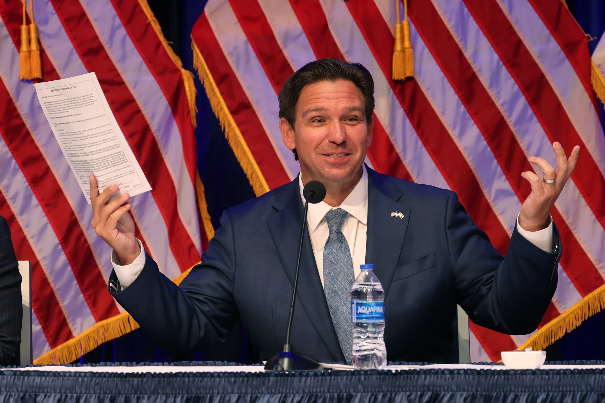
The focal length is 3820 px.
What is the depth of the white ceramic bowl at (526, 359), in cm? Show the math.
Opposite edges: (501, 357), (545, 357)
True size across the view ≈ 7.4 cm
Size in the image = 545 − 501 = 44 px
Distance = focal length × true size / size in the image = 3820 × 7.4 / 44 = 642.5 cm
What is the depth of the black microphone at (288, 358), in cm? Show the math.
Opposite edges: (306, 184), (300, 370)
True size across the view ≈ 31.5 cm
Size in the image = √((306 − 300)² + (370 − 184)²) = 186 px
Distance = focal length × true size / size in the image = 3820 × 31.5 / 186 = 646.9 cm
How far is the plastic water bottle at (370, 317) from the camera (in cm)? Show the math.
Opposite edges: (367, 263), (369, 369)
True size across the view ≈ 18.2 cm
Size in the image = √((369 − 367)² + (369 − 263)²) = 106 px
Distance = focal length × true size / size in the image = 3820 × 18.2 / 106 = 655.9 cm
